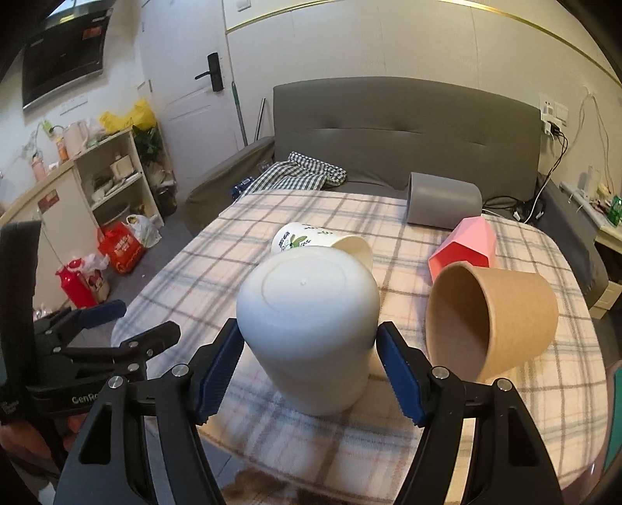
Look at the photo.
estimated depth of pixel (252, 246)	30.5 centimetres.
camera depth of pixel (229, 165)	85.8 centimetres.
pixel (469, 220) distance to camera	21.8 centimetres.
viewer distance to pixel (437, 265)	20.2 centimetres.
